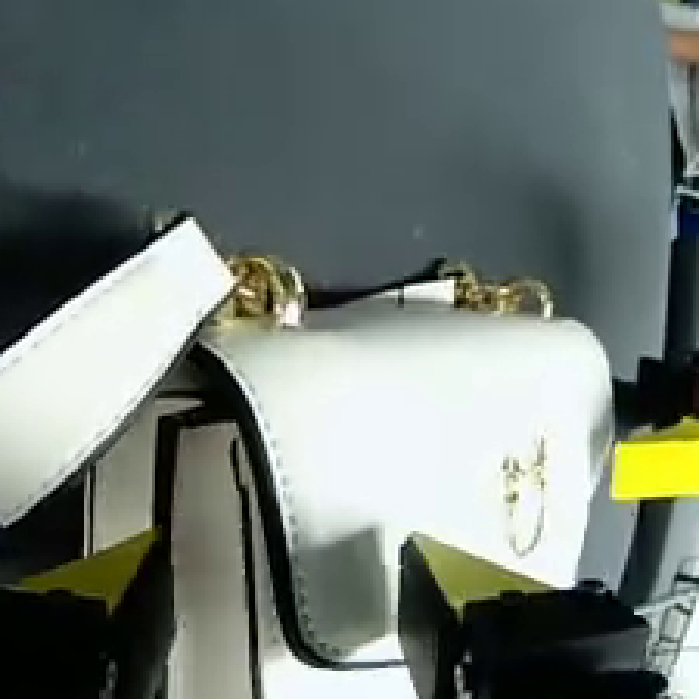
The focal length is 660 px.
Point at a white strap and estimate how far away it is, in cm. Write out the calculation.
Position in the image: (26, 424)
Opposite edges: (50, 314), (133, 416)
Size in pixels = √((133 - 50)² + (416 - 314)²) = 132 px
Real size ≈ 1.8 cm
Depth = focal length × real size / size in pixels = 660 × 1.8 / 132 = 9.0 cm
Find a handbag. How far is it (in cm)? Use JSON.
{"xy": [296, 433], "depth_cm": 10.1}
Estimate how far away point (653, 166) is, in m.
0.528
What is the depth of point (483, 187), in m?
0.258
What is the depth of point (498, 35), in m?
0.264
